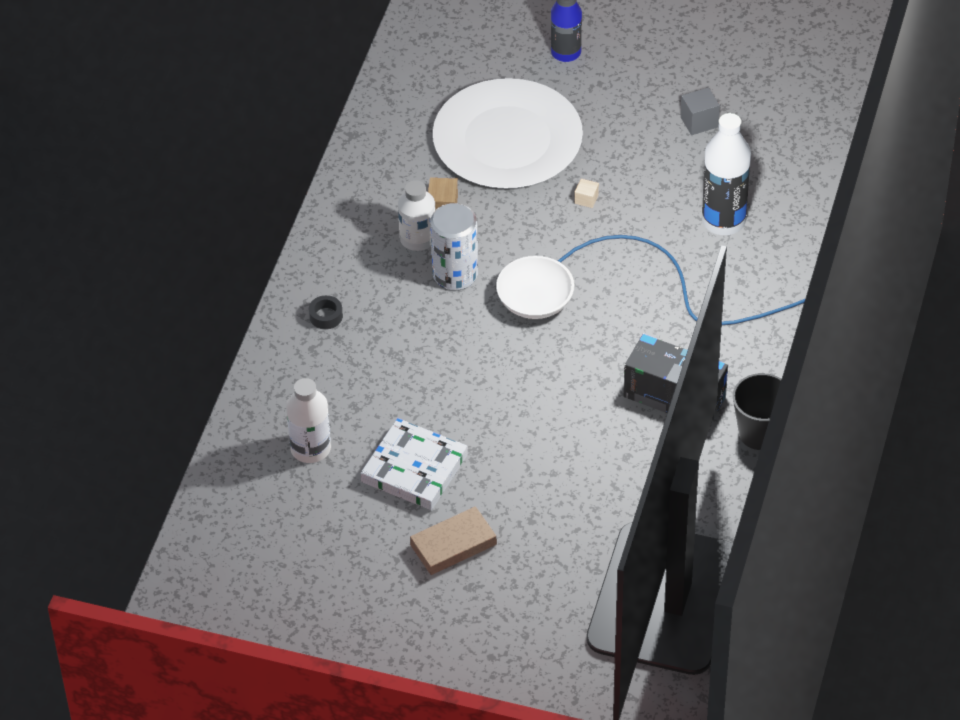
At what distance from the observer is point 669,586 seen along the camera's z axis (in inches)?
166.01

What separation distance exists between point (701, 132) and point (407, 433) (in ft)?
2.394

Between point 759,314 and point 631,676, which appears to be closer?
point 631,676

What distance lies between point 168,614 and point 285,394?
401mm

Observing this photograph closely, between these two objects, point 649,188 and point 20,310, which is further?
point 20,310

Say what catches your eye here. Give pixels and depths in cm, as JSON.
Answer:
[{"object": "plate", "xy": [507, 133], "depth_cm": 482.9}]

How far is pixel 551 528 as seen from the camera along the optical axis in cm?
436.7

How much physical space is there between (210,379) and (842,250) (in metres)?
1.989

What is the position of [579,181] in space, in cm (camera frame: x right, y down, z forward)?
(14.8, -26.6, 477.0)

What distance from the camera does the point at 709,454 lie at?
444.3 cm

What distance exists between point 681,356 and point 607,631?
437mm

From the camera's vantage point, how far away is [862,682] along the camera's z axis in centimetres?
530.7

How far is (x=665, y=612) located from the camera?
426.4cm

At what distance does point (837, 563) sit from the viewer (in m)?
5.084

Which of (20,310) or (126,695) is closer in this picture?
(126,695)

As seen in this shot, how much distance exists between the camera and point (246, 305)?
5846 mm

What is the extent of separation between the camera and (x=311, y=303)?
4603mm

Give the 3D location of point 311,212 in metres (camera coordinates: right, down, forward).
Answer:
(-0.249, -0.218, 4.740)
